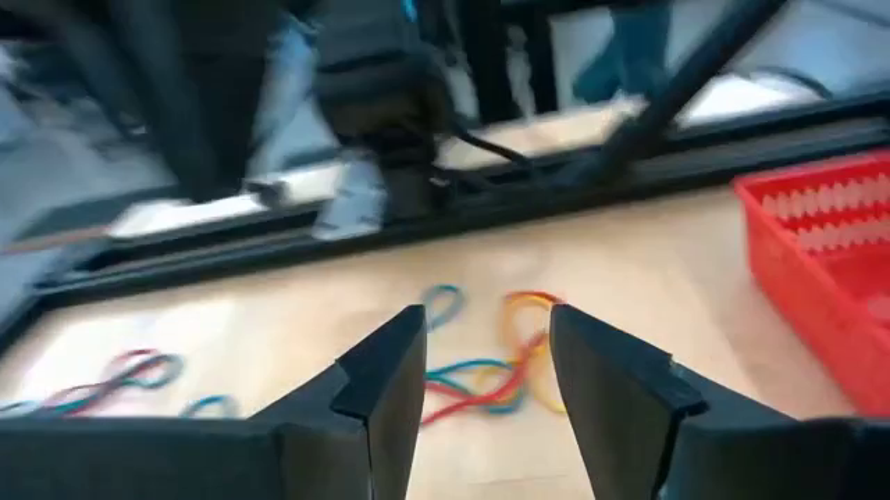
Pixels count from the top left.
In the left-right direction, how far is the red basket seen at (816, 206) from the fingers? 19.0 centimetres right to line up with the red basket seen at (816, 206).
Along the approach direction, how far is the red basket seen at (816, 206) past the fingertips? Looks like 14.2 centimetres.
